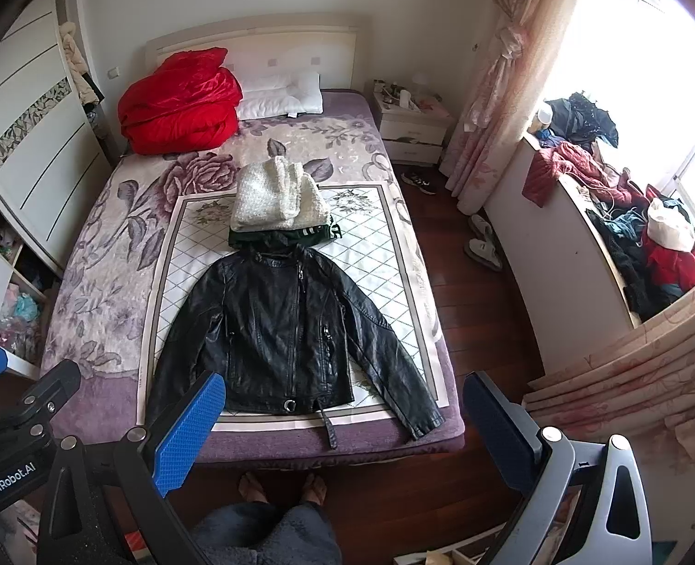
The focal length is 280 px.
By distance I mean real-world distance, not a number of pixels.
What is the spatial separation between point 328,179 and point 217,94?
731 mm

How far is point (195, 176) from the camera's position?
1058 mm

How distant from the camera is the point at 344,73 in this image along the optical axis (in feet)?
4.83

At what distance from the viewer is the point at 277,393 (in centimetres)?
65.7

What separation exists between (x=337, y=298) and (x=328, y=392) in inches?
10.28

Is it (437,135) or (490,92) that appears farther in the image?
(437,135)

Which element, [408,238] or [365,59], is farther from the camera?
[365,59]

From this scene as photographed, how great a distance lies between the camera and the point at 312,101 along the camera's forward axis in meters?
1.34

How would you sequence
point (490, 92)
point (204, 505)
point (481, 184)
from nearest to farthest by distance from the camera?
point (204, 505), point (490, 92), point (481, 184)

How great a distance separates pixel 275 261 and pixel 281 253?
0.104ft

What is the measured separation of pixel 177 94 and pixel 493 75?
1.51 m

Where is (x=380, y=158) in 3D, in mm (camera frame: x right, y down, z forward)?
(149, -563, 1204)

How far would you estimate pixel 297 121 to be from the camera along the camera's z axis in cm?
131.9

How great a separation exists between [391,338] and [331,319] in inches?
6.67

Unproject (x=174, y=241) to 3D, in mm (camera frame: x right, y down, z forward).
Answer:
(-617, -150, 880)

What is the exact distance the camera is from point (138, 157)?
1.12 metres

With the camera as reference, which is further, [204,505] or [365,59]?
[365,59]

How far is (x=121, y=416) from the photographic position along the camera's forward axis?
22.01 inches

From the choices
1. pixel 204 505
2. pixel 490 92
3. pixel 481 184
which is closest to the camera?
pixel 204 505

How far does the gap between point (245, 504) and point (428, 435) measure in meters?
0.64

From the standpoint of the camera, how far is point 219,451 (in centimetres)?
57.3

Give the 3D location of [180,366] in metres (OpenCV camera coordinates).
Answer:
(-0.453, 0.225, 0.654)

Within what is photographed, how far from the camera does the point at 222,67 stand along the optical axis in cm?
112.3
